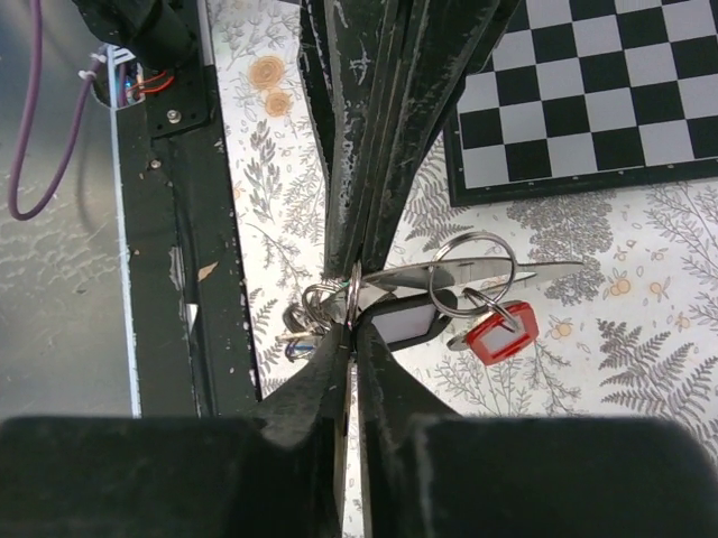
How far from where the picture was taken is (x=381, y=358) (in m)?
0.111

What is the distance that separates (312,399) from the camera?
86 millimetres

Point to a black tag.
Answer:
(404, 325)

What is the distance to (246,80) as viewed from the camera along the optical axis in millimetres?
515

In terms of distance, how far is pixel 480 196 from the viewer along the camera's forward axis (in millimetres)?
418

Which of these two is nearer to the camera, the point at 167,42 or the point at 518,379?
the point at 518,379

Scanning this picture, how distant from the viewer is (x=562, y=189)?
40.5 centimetres

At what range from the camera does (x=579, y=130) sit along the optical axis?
1.346ft

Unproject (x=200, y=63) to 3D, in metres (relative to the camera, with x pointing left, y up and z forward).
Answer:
(0.171, 0.222, 0.522)

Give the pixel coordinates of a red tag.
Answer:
(496,332)

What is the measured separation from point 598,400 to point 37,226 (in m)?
0.586

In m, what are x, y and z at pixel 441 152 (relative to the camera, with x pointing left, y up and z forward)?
(-0.077, 0.108, 0.454)

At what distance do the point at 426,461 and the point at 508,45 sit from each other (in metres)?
0.478

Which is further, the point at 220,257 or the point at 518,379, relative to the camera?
the point at 220,257

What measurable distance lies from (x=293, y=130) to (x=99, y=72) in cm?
26.0

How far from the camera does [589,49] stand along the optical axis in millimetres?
422

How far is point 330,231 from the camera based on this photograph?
0.124m

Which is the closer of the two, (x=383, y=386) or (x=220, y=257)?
(x=383, y=386)

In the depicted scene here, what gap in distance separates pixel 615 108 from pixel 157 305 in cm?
45.6
